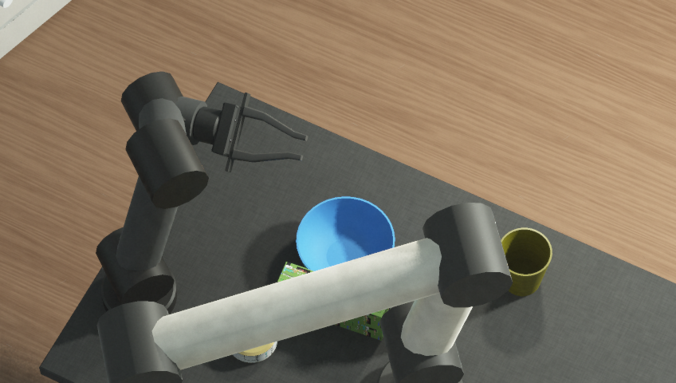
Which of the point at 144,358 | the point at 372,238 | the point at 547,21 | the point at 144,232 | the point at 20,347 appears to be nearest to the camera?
the point at 144,358

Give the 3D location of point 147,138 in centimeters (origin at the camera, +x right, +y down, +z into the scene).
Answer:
(-29.3, -8.2, 396.0)

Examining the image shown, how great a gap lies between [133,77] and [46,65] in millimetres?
183

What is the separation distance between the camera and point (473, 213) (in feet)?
12.424

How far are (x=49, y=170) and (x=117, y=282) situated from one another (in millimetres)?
1035

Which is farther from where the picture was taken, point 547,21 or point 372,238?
point 547,21

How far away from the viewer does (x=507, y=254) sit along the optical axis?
4294mm

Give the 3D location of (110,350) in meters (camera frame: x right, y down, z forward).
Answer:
(-0.340, 0.237, 3.829)

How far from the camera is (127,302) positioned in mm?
4194

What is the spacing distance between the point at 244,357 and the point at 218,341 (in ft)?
1.396

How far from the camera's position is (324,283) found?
379.7 cm

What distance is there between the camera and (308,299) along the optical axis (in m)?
3.794

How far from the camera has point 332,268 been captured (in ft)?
12.518

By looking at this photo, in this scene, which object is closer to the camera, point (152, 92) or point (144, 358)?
point (144, 358)

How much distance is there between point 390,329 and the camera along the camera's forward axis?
404.1 centimetres

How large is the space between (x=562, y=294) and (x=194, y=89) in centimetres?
122.3

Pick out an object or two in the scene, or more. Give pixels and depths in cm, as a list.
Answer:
- bowl (342,232): 436.4 cm

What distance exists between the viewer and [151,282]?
4178 millimetres
